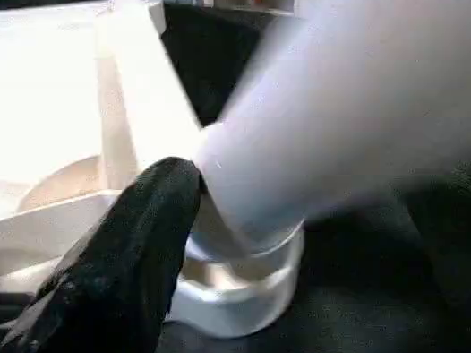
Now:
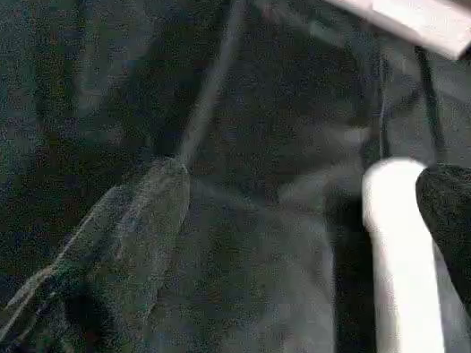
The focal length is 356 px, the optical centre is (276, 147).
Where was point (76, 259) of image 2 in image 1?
on the gripper
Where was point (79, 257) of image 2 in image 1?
on the gripper
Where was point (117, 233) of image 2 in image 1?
on the gripper
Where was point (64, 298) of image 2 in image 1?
on the gripper
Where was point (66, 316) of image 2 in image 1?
on the gripper
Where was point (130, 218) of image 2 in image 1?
on the gripper
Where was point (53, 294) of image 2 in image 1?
on the gripper
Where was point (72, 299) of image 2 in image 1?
on the gripper
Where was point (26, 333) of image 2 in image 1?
on the gripper
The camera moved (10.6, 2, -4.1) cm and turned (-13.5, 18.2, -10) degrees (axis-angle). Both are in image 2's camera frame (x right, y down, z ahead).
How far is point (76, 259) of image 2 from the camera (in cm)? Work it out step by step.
In image 1: it moves with the camera, so can't triangulate
Estimated depth ≈ 5.8 cm
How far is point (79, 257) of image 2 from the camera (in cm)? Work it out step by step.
In image 1: it moves with the camera, so can't triangulate
Estimated depth ≈ 5.8 cm
